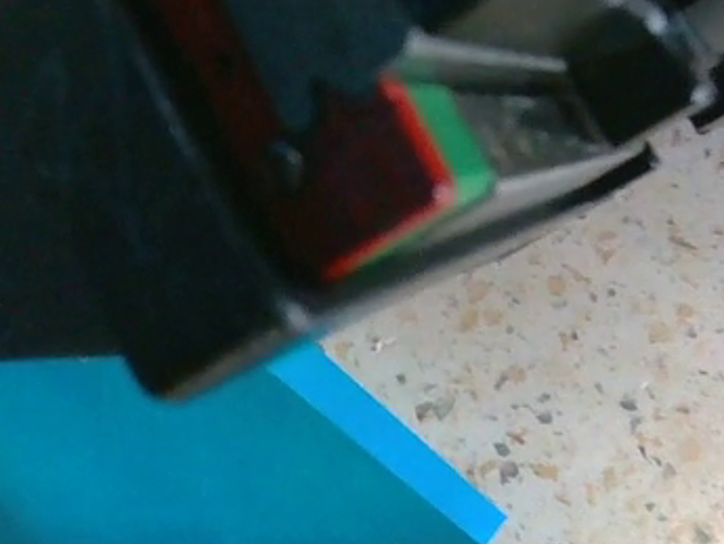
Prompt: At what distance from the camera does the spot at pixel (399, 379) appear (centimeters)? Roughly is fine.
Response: approximately 13 cm

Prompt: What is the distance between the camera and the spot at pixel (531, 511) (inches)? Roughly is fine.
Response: approximately 5 in

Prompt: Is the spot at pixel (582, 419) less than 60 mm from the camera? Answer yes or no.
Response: no

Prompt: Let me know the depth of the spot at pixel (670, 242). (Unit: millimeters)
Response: approximately 137 mm

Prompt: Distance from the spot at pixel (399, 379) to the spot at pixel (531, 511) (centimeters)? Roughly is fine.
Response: approximately 3 cm

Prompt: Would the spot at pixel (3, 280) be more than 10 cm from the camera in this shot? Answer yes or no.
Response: no

